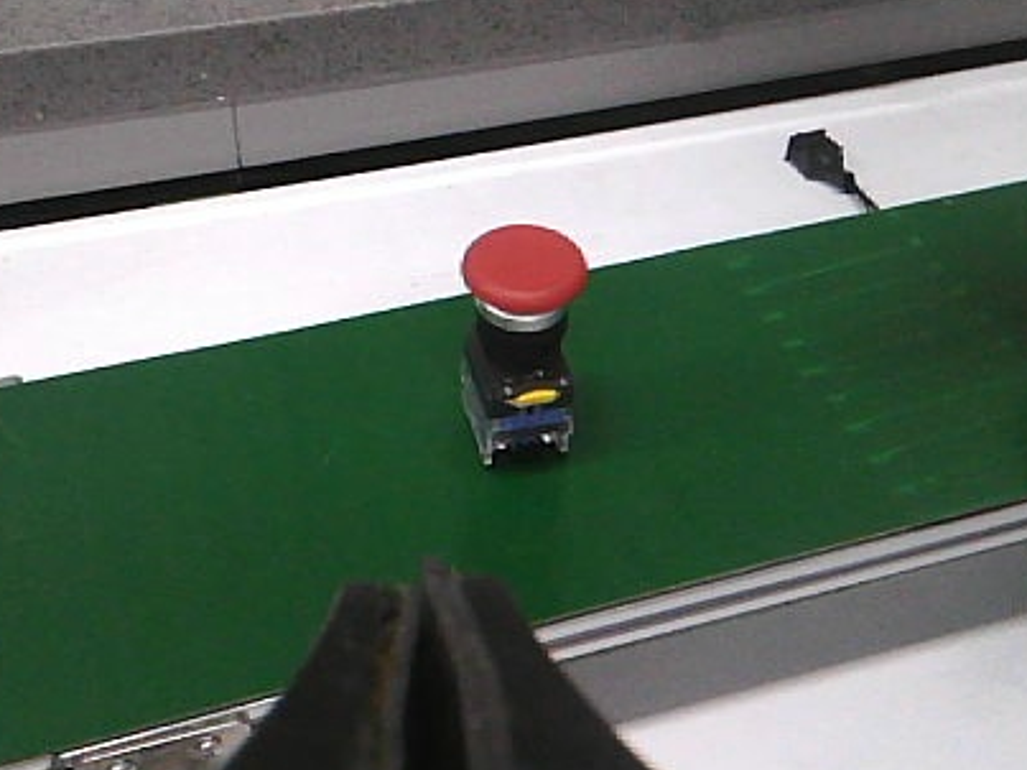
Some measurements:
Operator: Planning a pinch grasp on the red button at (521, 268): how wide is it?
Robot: 1.5in.
